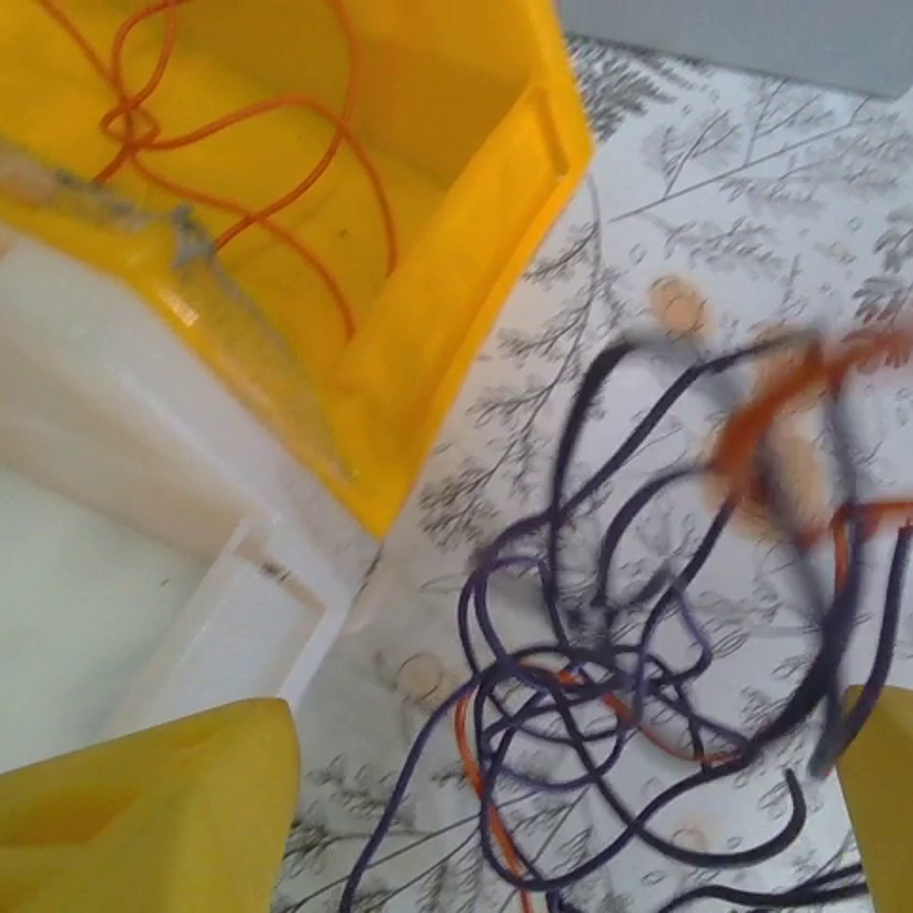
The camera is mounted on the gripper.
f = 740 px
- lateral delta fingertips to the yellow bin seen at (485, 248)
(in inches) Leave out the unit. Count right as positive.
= -0.6
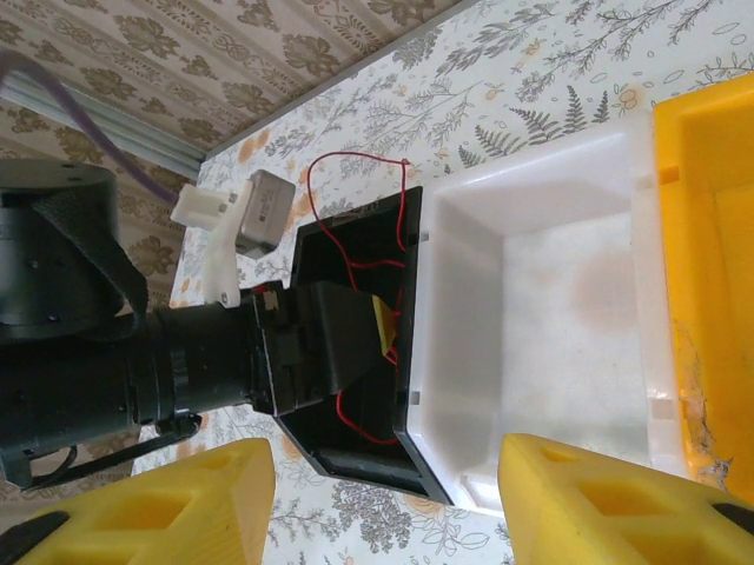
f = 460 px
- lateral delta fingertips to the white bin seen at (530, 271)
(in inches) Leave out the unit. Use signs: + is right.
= 3.8
